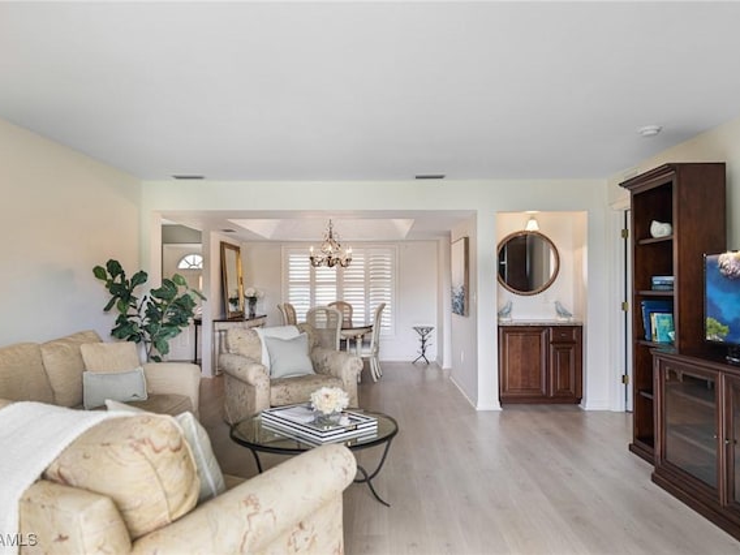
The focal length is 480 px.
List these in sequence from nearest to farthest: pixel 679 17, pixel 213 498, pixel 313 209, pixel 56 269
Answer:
1. pixel 213 498
2. pixel 679 17
3. pixel 56 269
4. pixel 313 209

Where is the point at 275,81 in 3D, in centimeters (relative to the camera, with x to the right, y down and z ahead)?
(-49, -102, 249)

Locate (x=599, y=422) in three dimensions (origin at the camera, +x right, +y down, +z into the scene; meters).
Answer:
(2.16, 1.36, 4.54)

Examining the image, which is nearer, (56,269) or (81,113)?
(81,113)

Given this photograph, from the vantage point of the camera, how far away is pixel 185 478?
4.23 ft

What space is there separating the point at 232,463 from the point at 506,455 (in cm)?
202

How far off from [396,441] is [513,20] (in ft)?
10.3

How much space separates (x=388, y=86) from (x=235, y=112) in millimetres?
1003

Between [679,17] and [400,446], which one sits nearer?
[679,17]

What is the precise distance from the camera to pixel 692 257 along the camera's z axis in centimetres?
305

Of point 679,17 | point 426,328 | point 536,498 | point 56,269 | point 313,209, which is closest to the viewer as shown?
point 679,17

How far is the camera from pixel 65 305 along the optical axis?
12.2 ft

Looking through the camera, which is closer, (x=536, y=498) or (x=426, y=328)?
(x=536, y=498)

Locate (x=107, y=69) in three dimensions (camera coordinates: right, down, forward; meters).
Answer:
(-1.28, -1.02, 2.33)

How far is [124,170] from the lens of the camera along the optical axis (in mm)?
4426

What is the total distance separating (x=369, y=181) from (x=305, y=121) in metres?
1.84

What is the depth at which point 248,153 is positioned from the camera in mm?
3844

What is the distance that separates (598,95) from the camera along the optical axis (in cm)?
271

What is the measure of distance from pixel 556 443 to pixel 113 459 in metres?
3.61

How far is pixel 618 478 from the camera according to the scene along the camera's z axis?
3.21 m

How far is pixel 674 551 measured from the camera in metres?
2.34

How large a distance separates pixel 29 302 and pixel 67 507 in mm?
2782

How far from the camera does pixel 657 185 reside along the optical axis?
10.8ft
